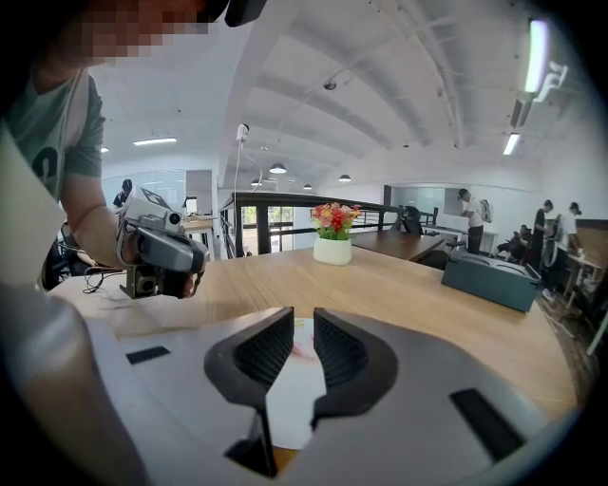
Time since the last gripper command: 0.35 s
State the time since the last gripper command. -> The time since the last gripper command is 0.35 s.
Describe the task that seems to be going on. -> Someone seems to be using hand-held grippers to handle a white item at a table.
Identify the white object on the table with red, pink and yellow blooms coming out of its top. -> It is a white flower pot holding a bunch of colourful flowers.
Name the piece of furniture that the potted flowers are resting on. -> The wooden table.
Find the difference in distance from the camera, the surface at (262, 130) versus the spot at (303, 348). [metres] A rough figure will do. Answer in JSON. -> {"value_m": 3.7}
